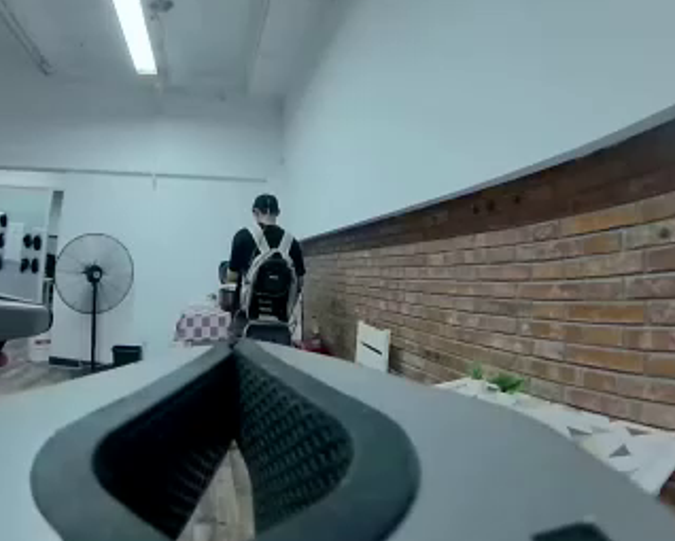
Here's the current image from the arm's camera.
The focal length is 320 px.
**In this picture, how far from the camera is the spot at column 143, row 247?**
around 9.4 ft

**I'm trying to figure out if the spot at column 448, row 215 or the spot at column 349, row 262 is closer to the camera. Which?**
the spot at column 448, row 215

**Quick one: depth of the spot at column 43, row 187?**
around 8.0 ft

